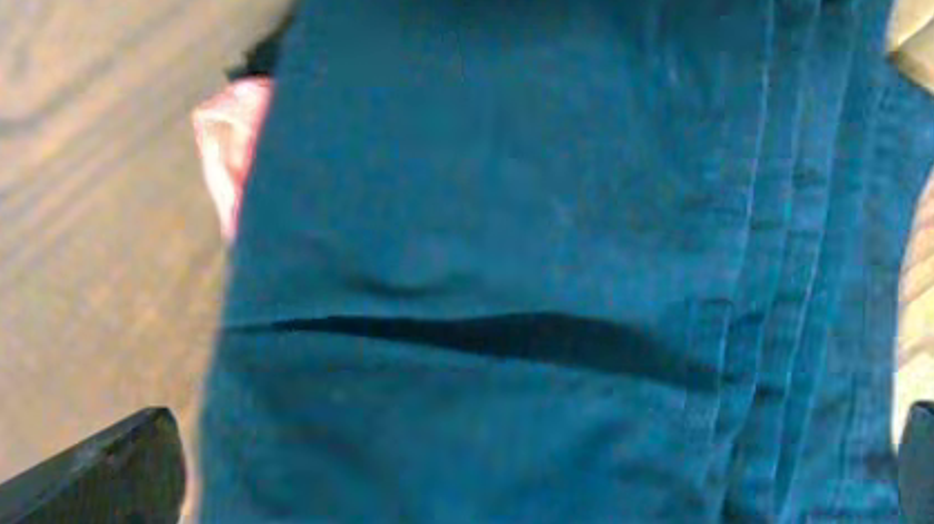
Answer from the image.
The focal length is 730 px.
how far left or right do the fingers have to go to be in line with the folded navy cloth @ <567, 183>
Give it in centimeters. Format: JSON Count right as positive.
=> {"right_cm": 1.1}
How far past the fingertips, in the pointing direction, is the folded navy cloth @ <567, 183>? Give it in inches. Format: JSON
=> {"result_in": 6.7}
